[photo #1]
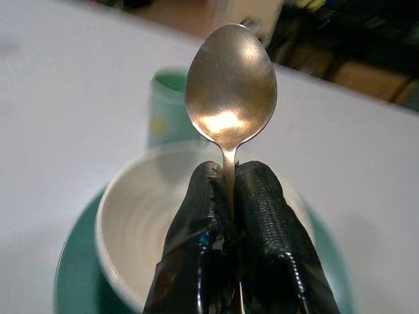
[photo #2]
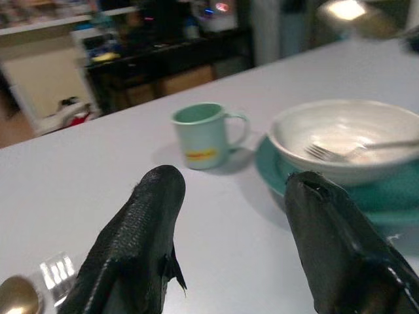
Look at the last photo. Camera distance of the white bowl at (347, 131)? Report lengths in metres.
0.335 m

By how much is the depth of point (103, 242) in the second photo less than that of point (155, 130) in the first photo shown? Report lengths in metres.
0.258 m

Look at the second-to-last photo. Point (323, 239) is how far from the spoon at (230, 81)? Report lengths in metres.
0.209 m

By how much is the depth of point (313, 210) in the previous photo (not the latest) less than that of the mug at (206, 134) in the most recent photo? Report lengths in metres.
0.050 m

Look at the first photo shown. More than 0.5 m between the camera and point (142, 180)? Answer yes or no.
No

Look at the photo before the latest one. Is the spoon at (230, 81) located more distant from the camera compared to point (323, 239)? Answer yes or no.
No

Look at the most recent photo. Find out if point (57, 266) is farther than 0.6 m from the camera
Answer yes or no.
No

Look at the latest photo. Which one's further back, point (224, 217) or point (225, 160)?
Point (225, 160)

